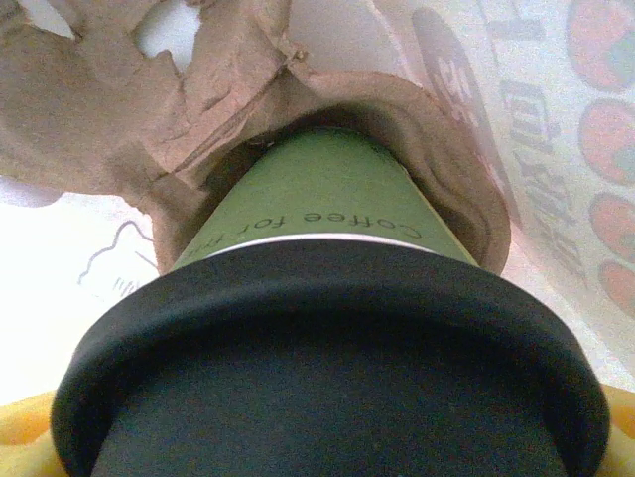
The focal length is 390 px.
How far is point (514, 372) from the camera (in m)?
0.063
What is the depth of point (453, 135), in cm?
14.8
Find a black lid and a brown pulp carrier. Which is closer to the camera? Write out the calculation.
Black lid: pixel (328, 398), depth ≈ 5.2 cm
Brown pulp carrier: pixel (119, 119), depth ≈ 14.1 cm
Depths: 5.2 < 14.1
Closer to the camera: black lid
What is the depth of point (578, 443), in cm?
5.8
